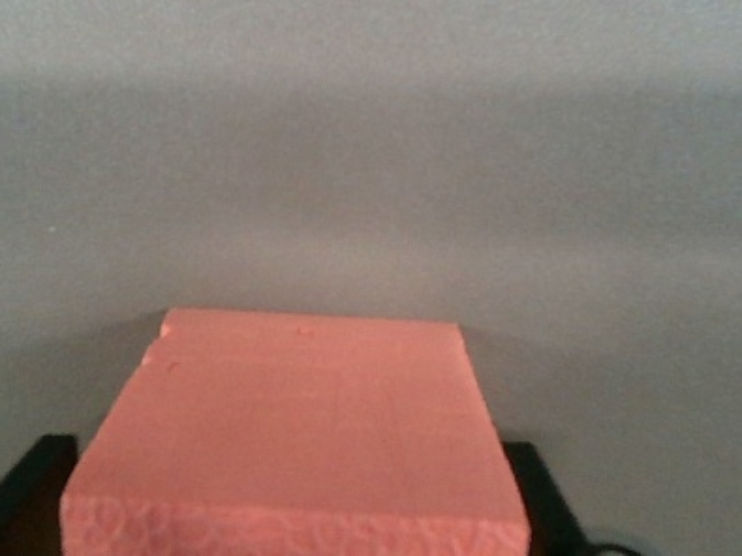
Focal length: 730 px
- Looking at this photo, what's the depth of the pink block at column 293, row 479 (metres)? Round it. Just the number.
= 0.10
- What's the planar correction from the current tool axis to the pink block at column 293, row 479 (metres)? Round it.
= right 0.01, then up 0.03
